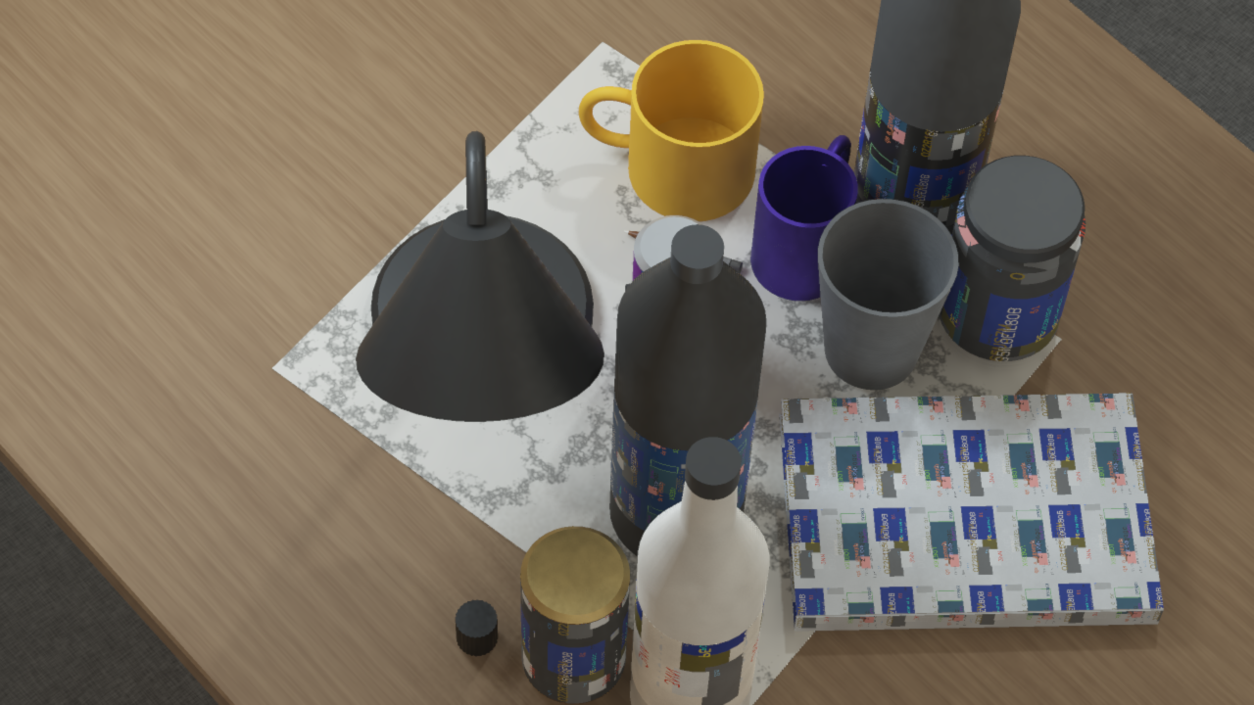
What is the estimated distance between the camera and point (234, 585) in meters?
1.87

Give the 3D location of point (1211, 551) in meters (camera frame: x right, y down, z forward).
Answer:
(0.381, 0.130, 1.898)

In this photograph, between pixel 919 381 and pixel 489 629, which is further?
pixel 919 381

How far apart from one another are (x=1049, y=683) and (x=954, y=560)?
0.10 meters

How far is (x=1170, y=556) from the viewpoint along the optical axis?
6.220 feet

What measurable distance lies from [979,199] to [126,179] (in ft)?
1.96

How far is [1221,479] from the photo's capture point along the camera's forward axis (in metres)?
1.93

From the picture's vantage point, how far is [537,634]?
5.782ft

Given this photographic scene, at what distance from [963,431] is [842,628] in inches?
6.33

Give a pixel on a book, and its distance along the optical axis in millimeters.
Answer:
(967, 512), 1884 millimeters

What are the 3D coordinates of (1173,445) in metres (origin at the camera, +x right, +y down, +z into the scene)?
(0.364, 0.062, 1.940)

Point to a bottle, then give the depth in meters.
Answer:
(699, 590), 1.645 meters

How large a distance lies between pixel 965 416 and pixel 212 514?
1.636 feet

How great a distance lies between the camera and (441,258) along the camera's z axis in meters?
1.70

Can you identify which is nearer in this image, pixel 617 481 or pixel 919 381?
pixel 617 481

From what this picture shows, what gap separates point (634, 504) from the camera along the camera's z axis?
1.83 metres

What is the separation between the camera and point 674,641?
5.547 ft

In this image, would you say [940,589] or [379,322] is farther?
[940,589]

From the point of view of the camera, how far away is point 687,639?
5.523 feet
